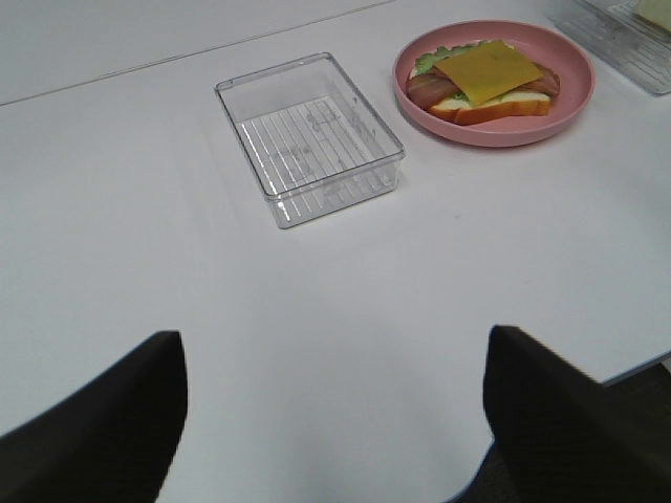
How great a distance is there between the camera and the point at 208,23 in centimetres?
73.4

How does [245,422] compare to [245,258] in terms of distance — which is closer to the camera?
[245,422]

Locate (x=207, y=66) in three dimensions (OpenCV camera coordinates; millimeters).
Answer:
(-161, -207, 662)

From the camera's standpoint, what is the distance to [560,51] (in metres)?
0.586

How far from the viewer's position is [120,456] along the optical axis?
0.087 meters

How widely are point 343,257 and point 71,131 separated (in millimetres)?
363

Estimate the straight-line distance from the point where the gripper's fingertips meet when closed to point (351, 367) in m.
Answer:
0.272

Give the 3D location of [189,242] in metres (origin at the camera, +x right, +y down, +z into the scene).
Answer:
(-0.132, 0.013, 0.473)

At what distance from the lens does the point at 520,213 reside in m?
0.469

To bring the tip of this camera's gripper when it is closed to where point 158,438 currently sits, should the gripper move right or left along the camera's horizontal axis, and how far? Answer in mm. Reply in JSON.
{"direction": "left", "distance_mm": 34}

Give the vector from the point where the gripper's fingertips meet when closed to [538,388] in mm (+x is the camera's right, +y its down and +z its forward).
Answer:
(37, -3, -26)

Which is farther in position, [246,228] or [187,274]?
[246,228]

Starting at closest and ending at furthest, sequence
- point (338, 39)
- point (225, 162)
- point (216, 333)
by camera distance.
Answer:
point (216, 333), point (225, 162), point (338, 39)

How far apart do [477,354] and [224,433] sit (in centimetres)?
18.9

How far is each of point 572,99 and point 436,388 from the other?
35.4 centimetres

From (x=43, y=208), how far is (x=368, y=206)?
32.1 centimetres

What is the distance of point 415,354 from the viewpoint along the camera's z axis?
0.386 m

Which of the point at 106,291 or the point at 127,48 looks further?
the point at 127,48

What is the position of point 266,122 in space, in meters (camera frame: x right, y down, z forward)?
(-0.075, -0.119, 0.581)

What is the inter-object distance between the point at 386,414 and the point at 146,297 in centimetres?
22.1

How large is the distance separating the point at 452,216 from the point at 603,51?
0.317m

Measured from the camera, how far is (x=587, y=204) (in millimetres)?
470

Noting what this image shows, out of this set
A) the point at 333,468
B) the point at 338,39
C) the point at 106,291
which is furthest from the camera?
the point at 338,39

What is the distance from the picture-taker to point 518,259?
436 millimetres

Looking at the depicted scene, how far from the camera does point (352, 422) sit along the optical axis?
1.169ft

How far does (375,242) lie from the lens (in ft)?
1.505

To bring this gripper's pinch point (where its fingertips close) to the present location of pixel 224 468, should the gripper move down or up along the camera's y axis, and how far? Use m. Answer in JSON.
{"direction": "down", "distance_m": 0.126}
